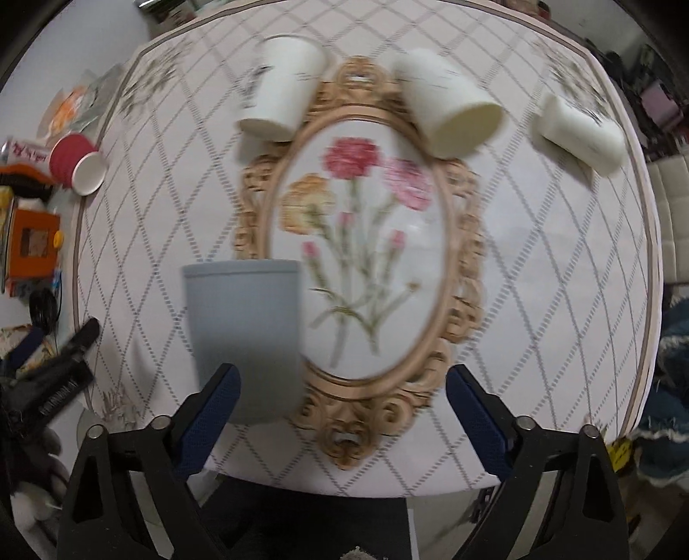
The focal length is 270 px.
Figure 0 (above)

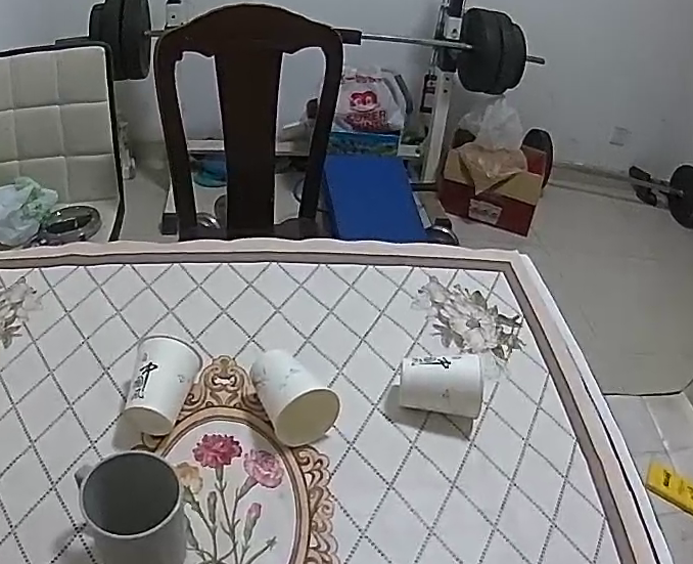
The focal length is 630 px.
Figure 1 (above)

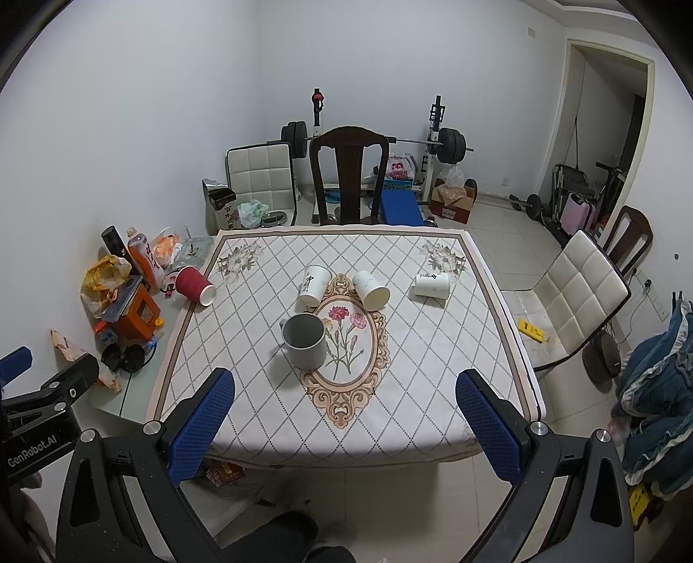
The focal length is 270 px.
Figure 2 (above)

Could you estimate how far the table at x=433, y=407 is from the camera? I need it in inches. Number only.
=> 19.2
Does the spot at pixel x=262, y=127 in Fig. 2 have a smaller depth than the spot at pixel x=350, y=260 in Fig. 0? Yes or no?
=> no
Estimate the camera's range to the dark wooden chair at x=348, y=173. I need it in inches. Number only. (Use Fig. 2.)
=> 52.8
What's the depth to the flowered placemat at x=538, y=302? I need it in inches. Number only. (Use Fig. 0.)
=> 7.6
